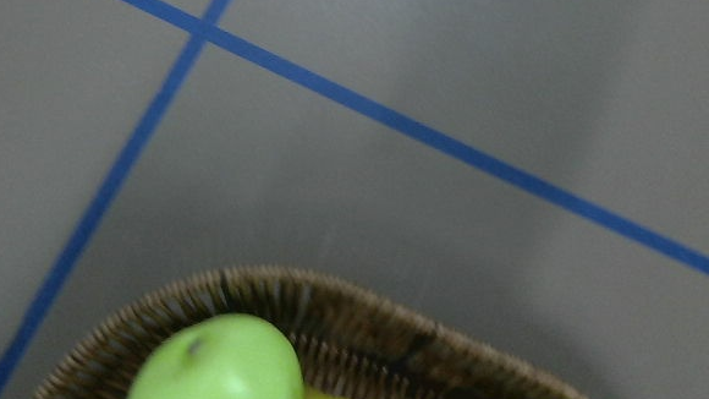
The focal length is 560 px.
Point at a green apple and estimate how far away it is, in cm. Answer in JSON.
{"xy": [229, 364], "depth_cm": 23.3}
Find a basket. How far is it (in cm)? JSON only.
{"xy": [364, 349], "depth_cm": 28.8}
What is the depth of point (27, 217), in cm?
30.3
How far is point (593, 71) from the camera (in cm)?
33.4
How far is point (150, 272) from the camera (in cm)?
30.1
